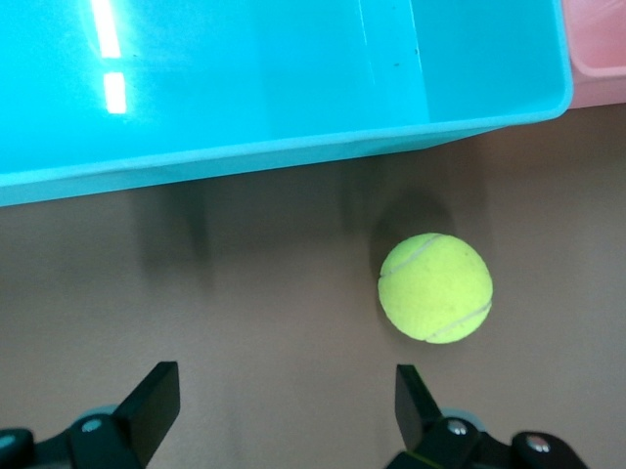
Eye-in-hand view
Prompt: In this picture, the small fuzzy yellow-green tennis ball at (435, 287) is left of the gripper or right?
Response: right

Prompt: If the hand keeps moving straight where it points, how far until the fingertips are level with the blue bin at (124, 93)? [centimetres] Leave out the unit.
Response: 7.6

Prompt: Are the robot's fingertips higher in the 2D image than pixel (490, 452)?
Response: yes

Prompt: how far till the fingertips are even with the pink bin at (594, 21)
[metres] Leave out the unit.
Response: 0.169

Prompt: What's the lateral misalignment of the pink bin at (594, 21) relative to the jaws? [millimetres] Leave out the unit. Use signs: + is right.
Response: 241

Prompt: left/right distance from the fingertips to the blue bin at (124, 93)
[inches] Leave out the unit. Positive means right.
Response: -4.0

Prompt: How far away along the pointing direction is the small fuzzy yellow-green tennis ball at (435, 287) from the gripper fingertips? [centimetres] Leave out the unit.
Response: 5.0

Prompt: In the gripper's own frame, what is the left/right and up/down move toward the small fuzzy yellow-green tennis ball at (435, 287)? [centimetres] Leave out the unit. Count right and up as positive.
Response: [7.8, 2.5]

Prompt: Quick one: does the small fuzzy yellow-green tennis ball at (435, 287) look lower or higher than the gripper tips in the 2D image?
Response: higher

